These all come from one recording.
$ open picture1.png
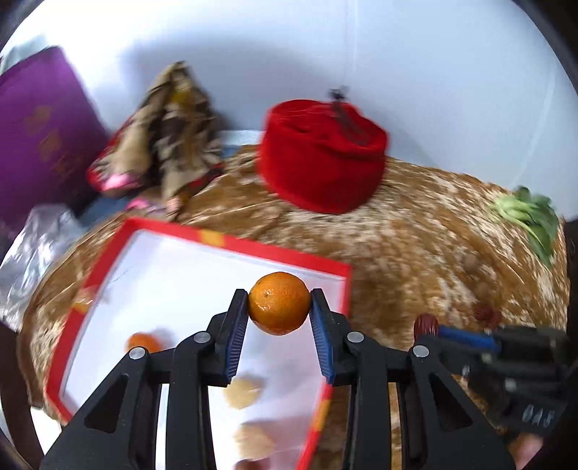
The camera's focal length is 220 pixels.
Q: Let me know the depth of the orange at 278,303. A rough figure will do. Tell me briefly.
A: The depth is 10 centimeters.
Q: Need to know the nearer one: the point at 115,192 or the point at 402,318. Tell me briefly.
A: The point at 402,318 is the nearer one.
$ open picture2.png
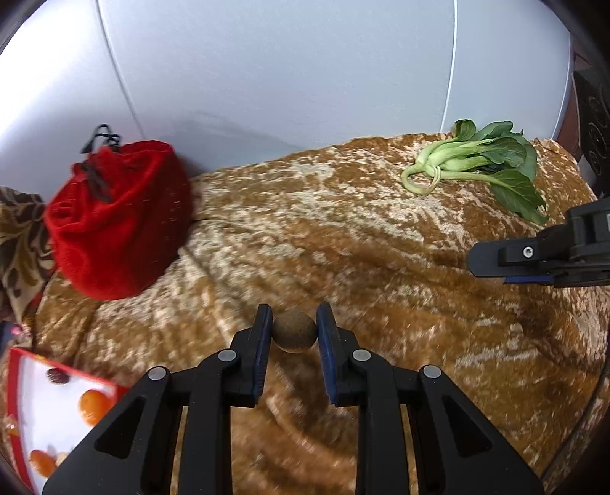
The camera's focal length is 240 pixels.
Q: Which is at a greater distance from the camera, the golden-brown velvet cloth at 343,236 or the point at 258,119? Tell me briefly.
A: My answer is the point at 258,119.
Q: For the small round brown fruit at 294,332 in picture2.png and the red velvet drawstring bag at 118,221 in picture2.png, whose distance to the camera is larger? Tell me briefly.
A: The red velvet drawstring bag lies farther out.
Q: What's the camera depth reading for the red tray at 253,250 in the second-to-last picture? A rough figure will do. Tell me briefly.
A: Roughly 21 centimeters from the viewpoint.
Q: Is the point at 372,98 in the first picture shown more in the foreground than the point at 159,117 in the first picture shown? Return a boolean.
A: false
